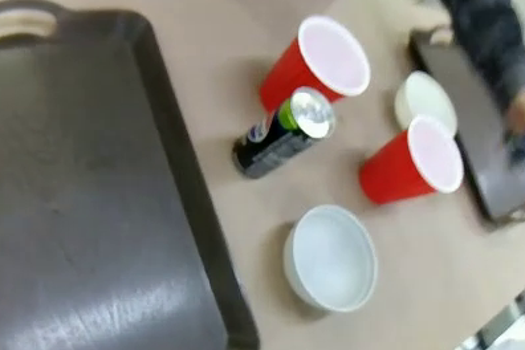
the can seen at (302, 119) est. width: 4.7 cm.
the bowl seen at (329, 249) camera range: 51.6 cm.
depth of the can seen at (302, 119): 42.7 cm.
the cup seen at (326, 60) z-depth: 48.8 cm.
